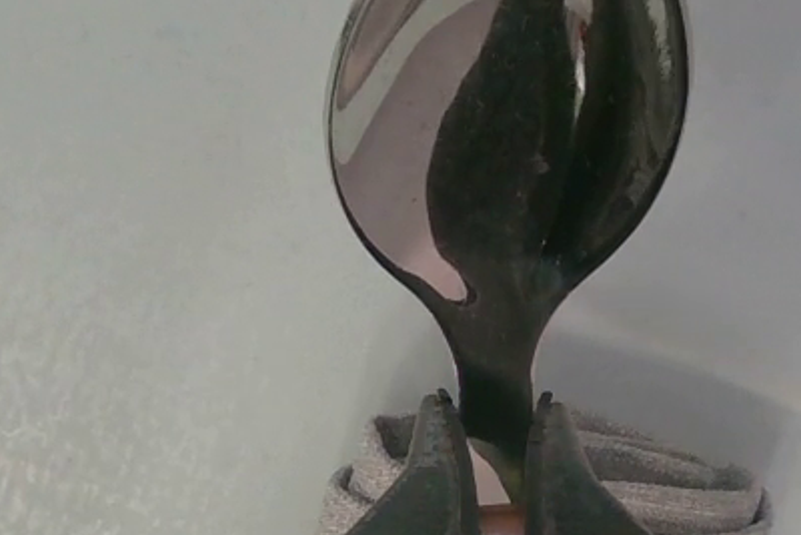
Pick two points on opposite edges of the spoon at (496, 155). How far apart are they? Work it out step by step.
True size ≈ 4.5 cm
Edge pixels: (331, 80), (637, 219)
Size in the image = √((637 − 331)² + (219 − 80)²) = 336 px
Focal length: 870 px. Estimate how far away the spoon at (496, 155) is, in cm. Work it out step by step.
Depth = focal length × true size ÷ size in the image = 870 × 4.5 ÷ 336 = 11.7 cm
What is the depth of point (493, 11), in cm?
10.9
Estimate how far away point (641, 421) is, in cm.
19.0
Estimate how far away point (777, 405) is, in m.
0.191
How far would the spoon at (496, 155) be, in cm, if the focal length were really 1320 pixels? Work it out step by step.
Depth = focal length × true size ÷ size in the image = 1320 × 4.5 ÷ 336 = 17.7 cm
